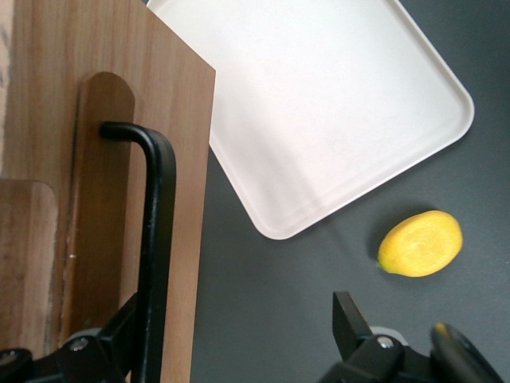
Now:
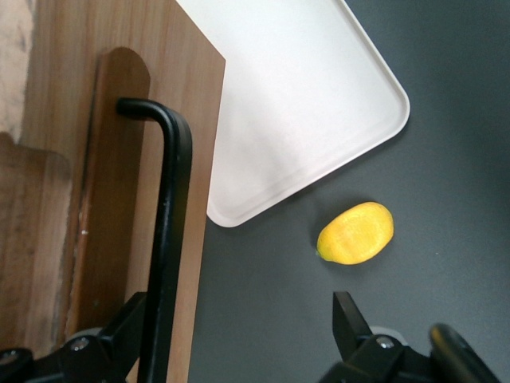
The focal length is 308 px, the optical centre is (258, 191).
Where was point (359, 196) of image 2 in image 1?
[419, 204]
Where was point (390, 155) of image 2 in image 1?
[451, 161]
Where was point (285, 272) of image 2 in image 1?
[341, 285]
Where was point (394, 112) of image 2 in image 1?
[455, 114]
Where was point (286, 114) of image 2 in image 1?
[336, 120]
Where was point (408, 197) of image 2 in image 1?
[473, 204]
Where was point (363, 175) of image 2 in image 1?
[423, 182]
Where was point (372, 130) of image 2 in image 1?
[431, 134]
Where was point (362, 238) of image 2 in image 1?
[430, 250]
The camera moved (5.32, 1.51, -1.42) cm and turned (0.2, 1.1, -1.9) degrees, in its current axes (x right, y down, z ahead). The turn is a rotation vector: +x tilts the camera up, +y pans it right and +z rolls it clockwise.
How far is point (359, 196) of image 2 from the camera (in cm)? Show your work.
In image 1: (419, 204)
Lens distortion: small
Without the rotation = (419, 204) rotated by (-0.2, -1.1, 1.9) degrees = (411, 210)
Disparity in x = 411 - 359 = 52 px
Pixels from centre = 411 - 258 = 153 px
Depth = (focal length * move right - pixels from centre * move ahead) / disparity = (308 * 5.32 - 153 * (-1.42)) / 52 = (1638.56 - (-217.26)) / 52 = 1855.82 / 52 = 35.7 cm
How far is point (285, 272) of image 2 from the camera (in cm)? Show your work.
In image 1: (341, 285)
Lens distortion: small
Without the rotation = (341, 285) rotated by (-0.2, -1.1, 1.9) degrees = (332, 288)
Disparity in x = 332 - 285 = 47 px
Pixels from centre = 332 - 258 = 74 px
Depth = (focal length * move right - pixels from centre * move ahead) / disparity = (308 * 5.32 - 74 * (-1.42)) / 47 = (1638.56 - (-105.08)) / 47 = 1743.64 / 47 = 37.1 cm
